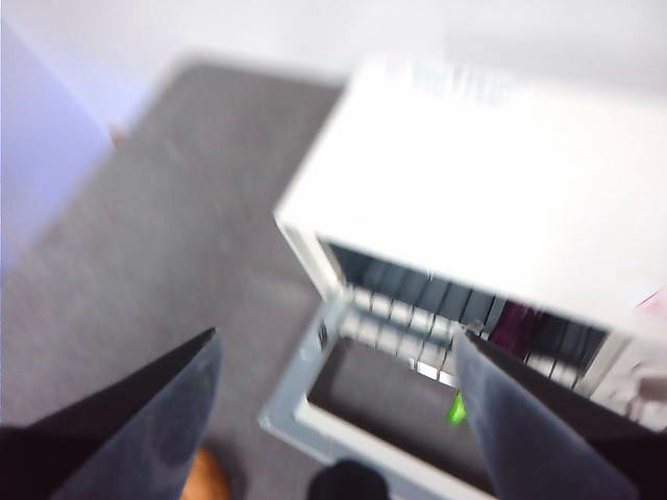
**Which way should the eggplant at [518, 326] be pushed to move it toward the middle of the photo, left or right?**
left

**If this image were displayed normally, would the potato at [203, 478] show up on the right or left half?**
left

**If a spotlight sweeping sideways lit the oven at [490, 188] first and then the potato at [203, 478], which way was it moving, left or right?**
left

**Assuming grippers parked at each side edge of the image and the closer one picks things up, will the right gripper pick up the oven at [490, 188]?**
yes

